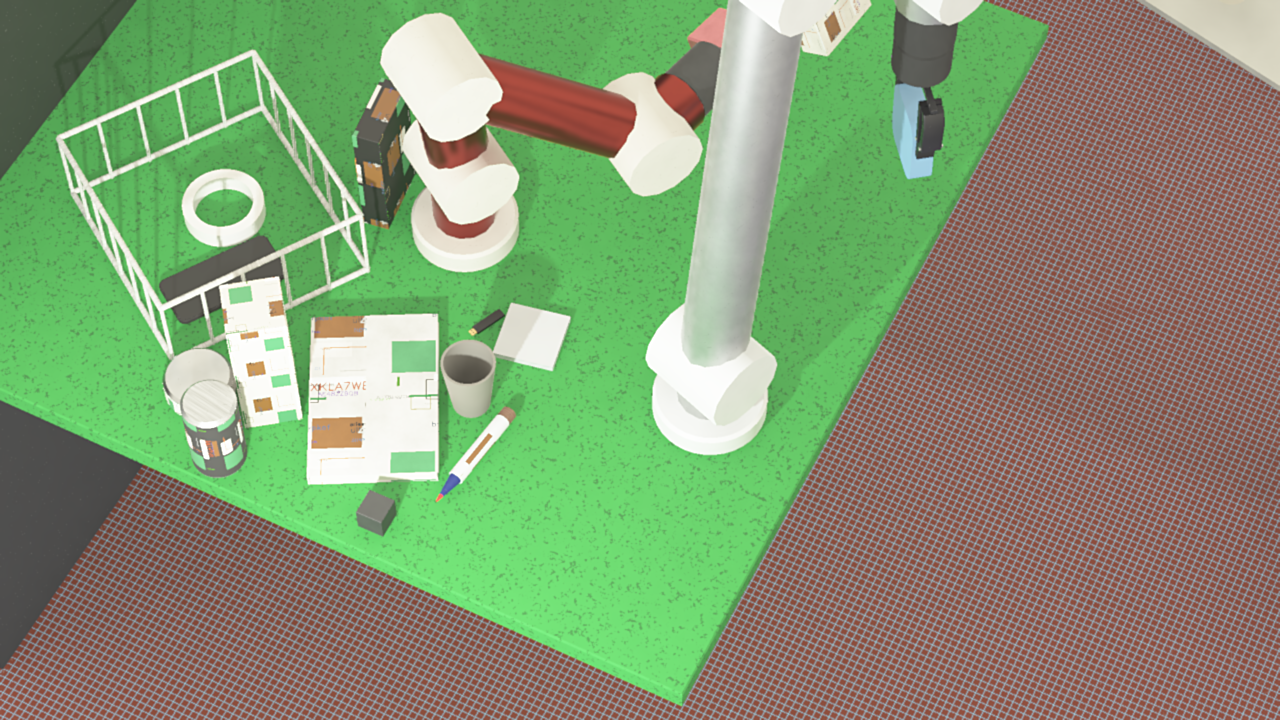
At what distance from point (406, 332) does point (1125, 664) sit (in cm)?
133.7

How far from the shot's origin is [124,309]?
3740 millimetres

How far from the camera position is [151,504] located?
181.09 inches

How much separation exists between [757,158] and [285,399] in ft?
2.348

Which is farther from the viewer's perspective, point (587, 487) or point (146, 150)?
point (146, 150)

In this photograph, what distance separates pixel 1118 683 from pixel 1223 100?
1.103m

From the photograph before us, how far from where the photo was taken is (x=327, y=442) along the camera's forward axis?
3.614 meters

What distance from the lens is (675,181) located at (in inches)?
144.98

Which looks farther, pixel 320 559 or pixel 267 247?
pixel 320 559

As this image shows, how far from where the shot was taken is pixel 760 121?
3.179 meters

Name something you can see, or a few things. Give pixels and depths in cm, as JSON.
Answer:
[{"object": "cube", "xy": [376, 513], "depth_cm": 354.5}, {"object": "box", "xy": [260, 351], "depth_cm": 351.7}]

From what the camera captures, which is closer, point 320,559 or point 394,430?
point 394,430

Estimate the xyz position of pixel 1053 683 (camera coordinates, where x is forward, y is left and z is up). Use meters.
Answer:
(4.437, -0.603, -0.472)

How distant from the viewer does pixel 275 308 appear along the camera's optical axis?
3.499 meters

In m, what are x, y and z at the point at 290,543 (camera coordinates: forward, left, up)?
(4.563, 0.524, -0.275)

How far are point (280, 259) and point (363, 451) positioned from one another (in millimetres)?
309

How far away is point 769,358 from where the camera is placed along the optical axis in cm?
354.6

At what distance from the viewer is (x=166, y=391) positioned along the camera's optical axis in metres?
3.638
